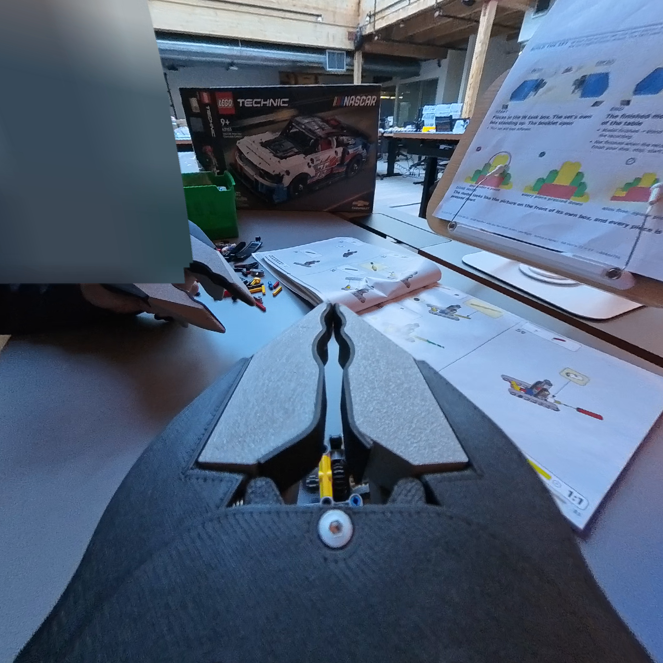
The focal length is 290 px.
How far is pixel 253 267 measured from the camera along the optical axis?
1.532 ft

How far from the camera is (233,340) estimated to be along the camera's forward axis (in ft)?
1.048

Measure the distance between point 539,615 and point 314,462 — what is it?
5.1cm

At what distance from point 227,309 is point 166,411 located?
0.166 meters

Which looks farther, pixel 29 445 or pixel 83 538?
pixel 29 445

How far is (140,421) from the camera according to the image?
234mm

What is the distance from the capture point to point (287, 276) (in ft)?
1.357

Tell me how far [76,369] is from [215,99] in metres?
0.677

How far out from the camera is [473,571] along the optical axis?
0.146 ft

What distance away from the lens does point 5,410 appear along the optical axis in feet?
0.799

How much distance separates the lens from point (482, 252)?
52.1 cm

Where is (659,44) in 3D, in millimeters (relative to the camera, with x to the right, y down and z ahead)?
(332, -291, 285)

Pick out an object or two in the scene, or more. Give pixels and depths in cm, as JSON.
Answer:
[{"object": "green plastic bin", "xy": [211, 204], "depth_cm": 55.1}, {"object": "wooden stand", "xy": [443, 229], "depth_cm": 43.8}]

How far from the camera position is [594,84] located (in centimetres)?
31.9

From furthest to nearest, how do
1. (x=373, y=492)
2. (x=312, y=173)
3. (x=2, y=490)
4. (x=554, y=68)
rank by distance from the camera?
1. (x=312, y=173)
2. (x=554, y=68)
3. (x=2, y=490)
4. (x=373, y=492)

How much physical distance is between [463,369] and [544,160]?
28.9 cm

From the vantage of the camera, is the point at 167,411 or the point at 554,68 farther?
the point at 554,68

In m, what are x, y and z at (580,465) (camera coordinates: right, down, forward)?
(0.170, 0.091, 0.193)
